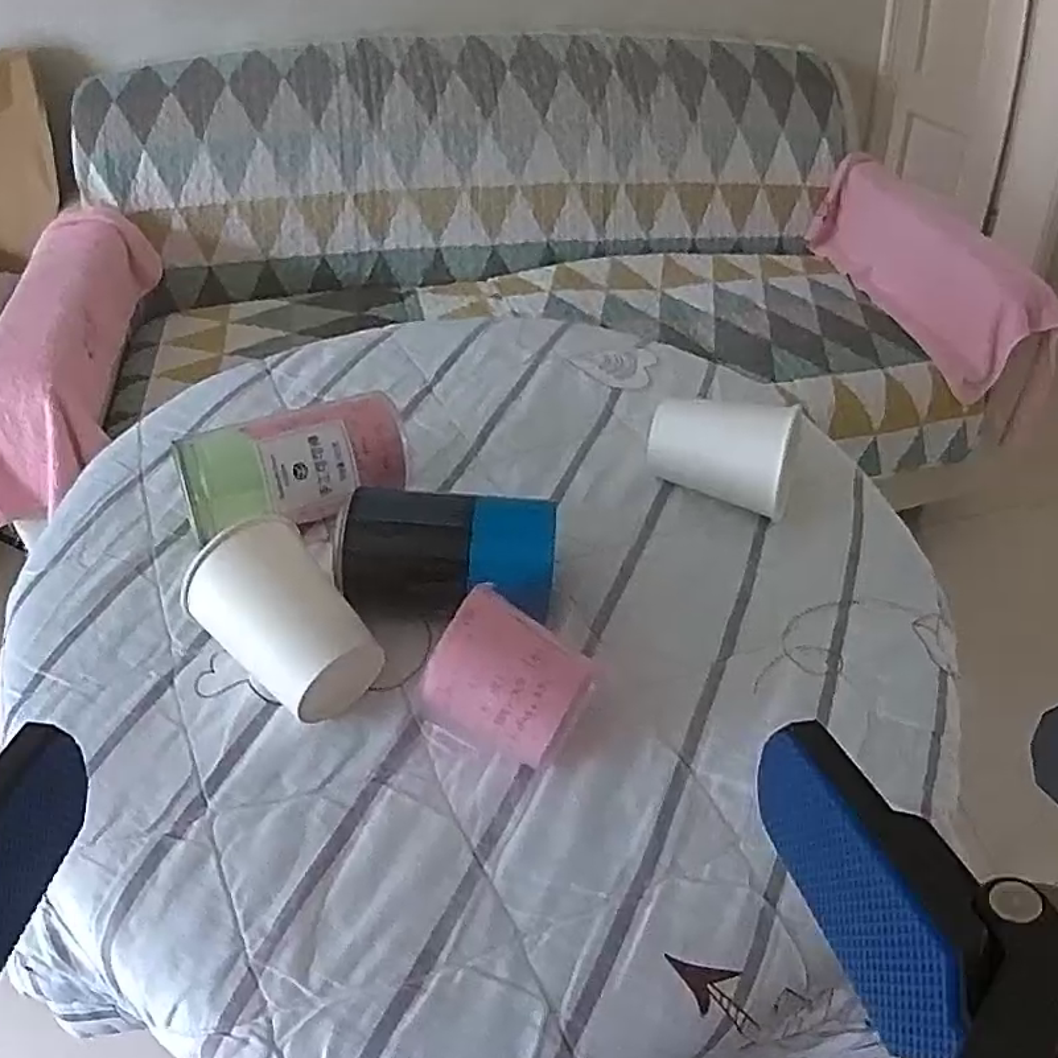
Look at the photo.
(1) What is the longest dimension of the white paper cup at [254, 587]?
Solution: Approx. 0.103 m
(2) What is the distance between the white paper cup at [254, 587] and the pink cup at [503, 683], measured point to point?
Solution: Approx. 0.124 m
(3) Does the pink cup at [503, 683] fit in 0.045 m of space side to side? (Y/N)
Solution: N
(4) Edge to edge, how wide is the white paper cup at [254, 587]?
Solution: Approx. 0.058 m
